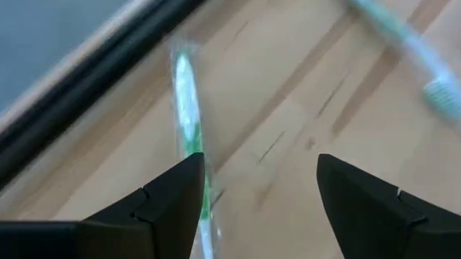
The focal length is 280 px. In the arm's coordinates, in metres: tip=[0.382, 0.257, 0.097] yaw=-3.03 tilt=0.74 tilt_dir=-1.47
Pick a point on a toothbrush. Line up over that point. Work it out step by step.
Toothbrush: at (446, 98)
Where the gripper would land: (252, 196)
Error right in the image: about 0.132 m
Error up in the image: about 0.062 m
Image right, in the arm's axes = (cos(yaw), sin(yaw)) = (cos(-3.03), sin(-3.03)) = (-0.994, -0.111)
Image up, in the arm's axes = (-sin(yaw), cos(yaw)) = (0.111, -0.994)
Move = error right * image right + error up * image up = 0.132 * (-0.994, -0.111) + 0.062 * (0.111, -0.994) = (-0.124, -0.076) m
New position = tip + move = (0.382, 0.257) + (-0.124, -0.076) = (0.258, 0.181) m
Distance to move = sqrt((-0.124)^2 + (-0.076)^2) = 0.145 m
Lined up to begin with (within 0.02 m)? 0.145 >= 0.02, so no
